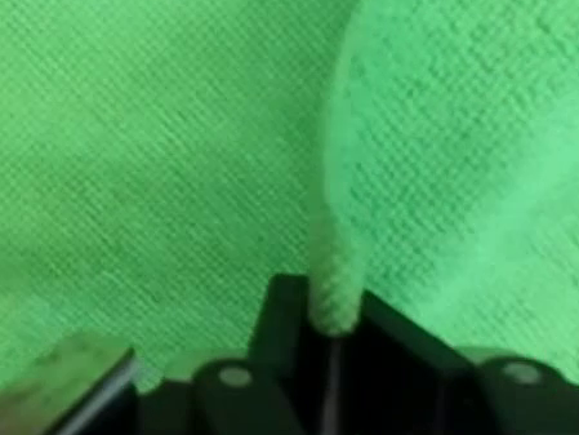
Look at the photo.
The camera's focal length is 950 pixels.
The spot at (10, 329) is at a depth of 0.216 m.
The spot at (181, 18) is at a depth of 0.204 m.
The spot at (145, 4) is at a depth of 0.202 m.
